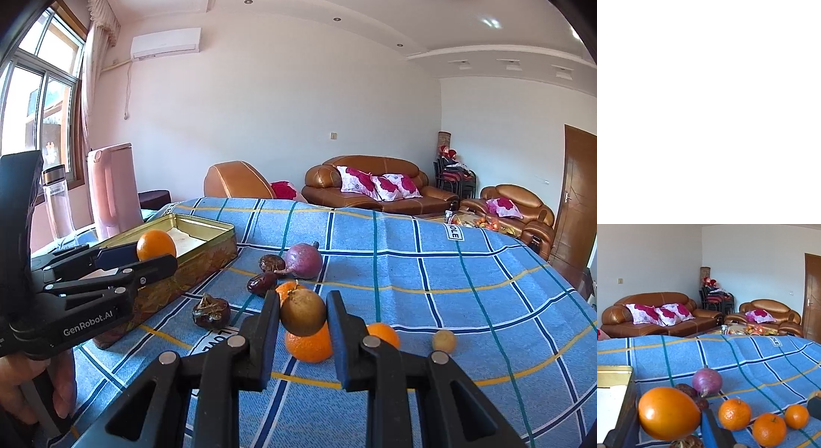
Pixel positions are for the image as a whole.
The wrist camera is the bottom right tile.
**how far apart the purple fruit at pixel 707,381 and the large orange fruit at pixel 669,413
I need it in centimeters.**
19.6 centimeters

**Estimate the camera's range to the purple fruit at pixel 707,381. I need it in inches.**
11.3 inches

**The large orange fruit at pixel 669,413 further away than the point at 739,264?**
No

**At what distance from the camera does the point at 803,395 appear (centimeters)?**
32.6 centimeters

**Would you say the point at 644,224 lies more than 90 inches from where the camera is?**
Yes

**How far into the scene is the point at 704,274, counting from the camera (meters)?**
4.581 meters

